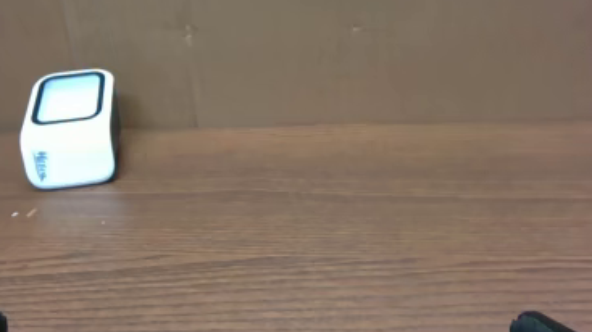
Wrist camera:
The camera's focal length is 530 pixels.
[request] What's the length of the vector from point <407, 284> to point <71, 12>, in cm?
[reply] 48.0 cm
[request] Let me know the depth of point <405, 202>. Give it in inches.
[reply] 18.8 in
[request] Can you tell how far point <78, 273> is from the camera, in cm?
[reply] 40.3 cm
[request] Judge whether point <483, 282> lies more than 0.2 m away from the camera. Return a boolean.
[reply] True
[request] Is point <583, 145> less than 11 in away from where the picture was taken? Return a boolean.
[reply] False
